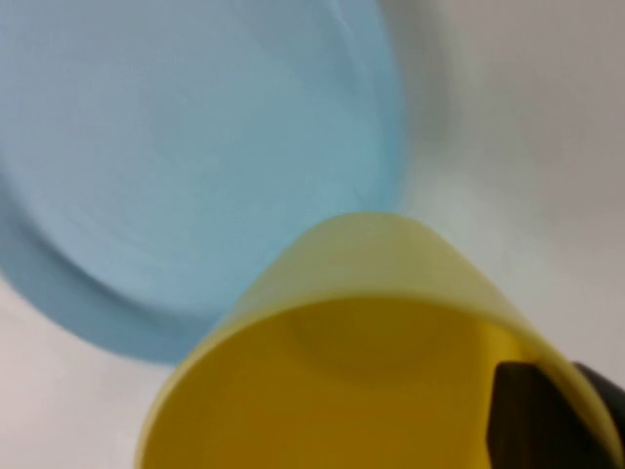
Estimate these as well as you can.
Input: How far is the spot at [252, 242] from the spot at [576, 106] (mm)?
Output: 143 millimetres
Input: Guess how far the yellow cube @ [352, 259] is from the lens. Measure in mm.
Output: no yellow cube visible
